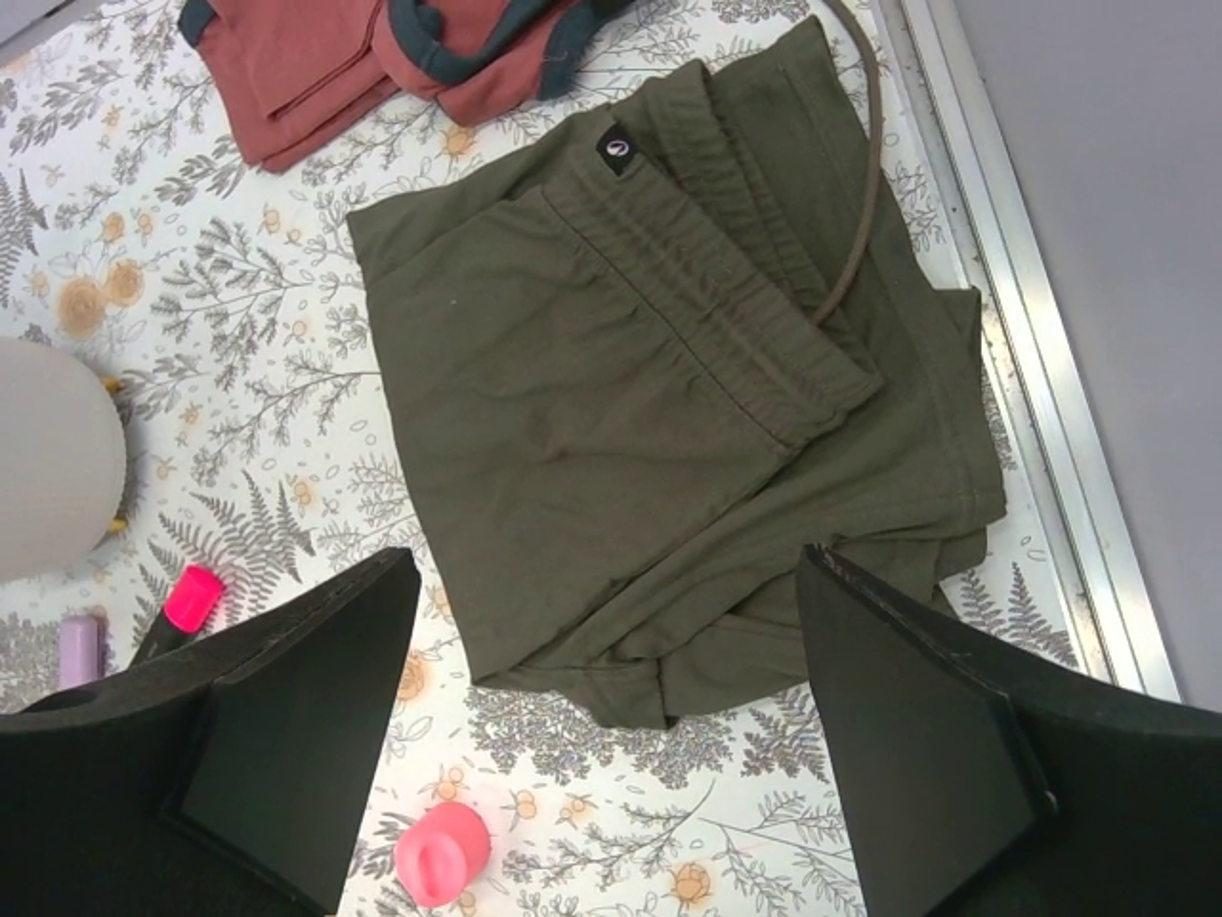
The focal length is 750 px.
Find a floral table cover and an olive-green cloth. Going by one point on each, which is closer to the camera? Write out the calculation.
Floral table cover: at (197, 276), depth ~ 45.8 cm
Olive-green cloth: at (631, 419), depth ~ 34.2 cm
Compare the depths: 34.2 < 45.8
Closer to the camera: olive-green cloth
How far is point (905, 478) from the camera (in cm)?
31.9
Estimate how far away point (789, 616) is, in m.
0.337
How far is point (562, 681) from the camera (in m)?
0.363
